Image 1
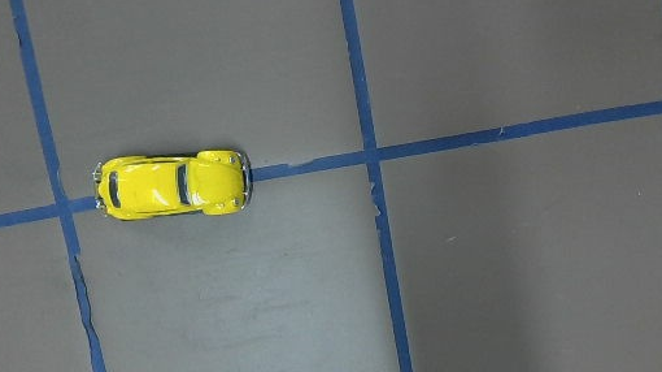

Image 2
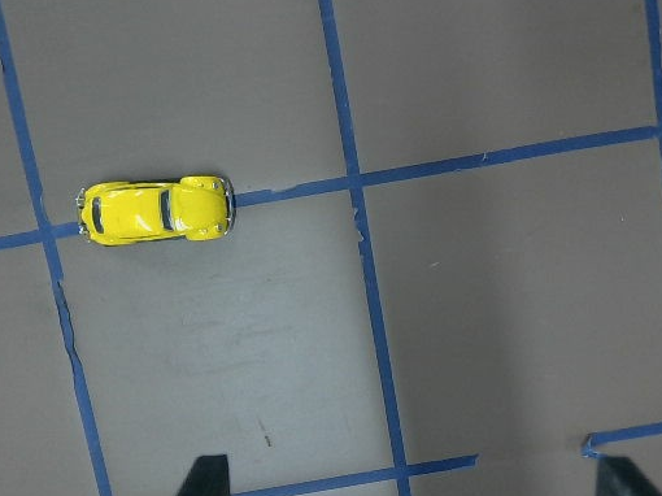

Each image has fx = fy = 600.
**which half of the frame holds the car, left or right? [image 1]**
left

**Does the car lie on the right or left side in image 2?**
left

